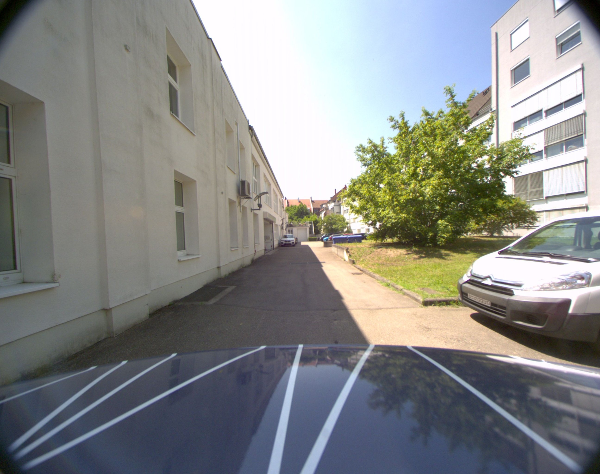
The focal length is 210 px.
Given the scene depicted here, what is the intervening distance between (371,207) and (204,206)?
1003 centimetres

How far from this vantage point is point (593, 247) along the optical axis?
373cm

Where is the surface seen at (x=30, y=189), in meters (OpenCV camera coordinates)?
(-3.30, -0.60, 2.56)

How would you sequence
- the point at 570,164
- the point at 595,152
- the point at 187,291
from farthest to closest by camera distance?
the point at 570,164 > the point at 595,152 > the point at 187,291

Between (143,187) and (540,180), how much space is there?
82.5ft

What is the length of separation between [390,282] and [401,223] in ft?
14.9

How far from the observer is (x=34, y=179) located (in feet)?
8.31

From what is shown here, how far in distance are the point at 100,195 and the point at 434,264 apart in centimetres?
1009

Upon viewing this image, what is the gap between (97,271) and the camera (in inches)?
125

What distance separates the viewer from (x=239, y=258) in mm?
10498

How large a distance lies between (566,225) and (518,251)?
2.93ft

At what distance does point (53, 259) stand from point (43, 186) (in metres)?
0.92

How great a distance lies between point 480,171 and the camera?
1089 centimetres

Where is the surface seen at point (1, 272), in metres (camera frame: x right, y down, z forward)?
(-3.61, 0.39, 2.54)

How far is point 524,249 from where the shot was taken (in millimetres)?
3848

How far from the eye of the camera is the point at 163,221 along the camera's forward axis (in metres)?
4.82

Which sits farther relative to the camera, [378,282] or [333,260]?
[333,260]

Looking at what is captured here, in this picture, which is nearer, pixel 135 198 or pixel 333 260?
pixel 135 198

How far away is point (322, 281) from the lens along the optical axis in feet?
26.1

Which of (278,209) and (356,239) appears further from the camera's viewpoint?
(278,209)

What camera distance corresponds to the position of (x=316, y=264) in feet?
41.2

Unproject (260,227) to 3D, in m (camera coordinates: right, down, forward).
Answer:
(-3.24, -0.97, 16.95)

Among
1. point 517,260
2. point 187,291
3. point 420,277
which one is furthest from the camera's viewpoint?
point 420,277
